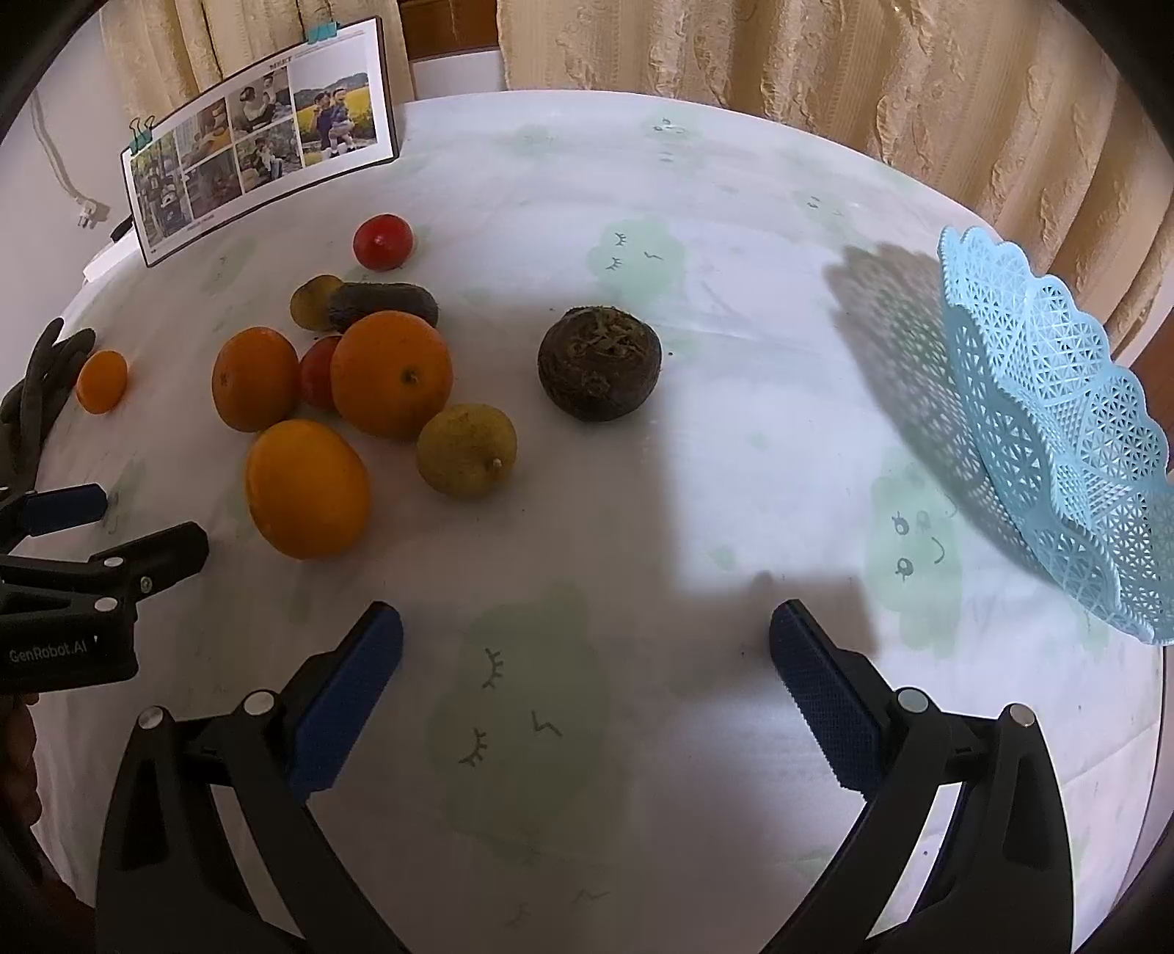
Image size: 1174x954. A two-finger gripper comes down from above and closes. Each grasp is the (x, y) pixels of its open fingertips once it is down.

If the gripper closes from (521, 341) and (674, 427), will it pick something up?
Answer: Yes

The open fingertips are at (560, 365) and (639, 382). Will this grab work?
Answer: No

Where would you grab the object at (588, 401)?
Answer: [[508, 374], [690, 379]]

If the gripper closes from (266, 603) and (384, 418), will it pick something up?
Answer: No

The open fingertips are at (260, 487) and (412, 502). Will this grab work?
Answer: Yes

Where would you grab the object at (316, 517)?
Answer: [[248, 530], [414, 488]]

